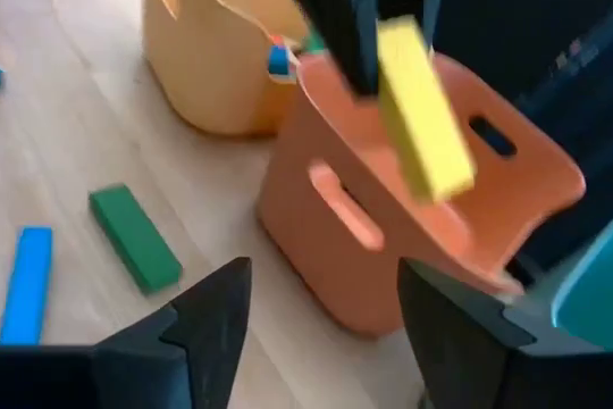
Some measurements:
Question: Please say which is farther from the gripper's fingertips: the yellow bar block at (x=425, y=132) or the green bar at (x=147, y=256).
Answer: green bar

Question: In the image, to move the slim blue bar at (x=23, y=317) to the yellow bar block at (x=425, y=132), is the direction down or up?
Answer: up

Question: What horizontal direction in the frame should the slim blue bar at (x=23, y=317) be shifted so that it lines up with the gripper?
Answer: right

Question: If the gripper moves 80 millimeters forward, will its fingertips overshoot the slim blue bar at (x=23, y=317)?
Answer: yes

